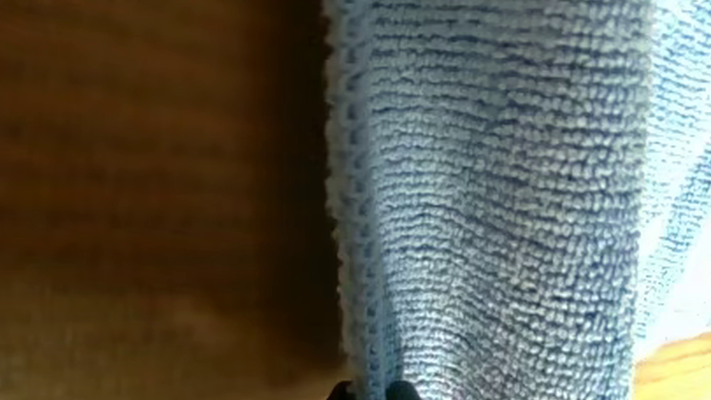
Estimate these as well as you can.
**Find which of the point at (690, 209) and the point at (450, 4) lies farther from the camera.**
The point at (690, 209)

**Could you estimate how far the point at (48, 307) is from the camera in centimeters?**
6.7 centimeters

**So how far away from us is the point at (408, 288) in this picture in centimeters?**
8.6 centimeters

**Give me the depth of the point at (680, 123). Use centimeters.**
11.7 centimeters

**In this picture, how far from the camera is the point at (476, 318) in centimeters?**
8.4 centimeters

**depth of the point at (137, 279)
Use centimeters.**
7.2 centimeters

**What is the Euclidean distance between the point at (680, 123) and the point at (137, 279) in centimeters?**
10.8 centimeters

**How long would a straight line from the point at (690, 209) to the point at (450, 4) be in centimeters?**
9.9 centimeters

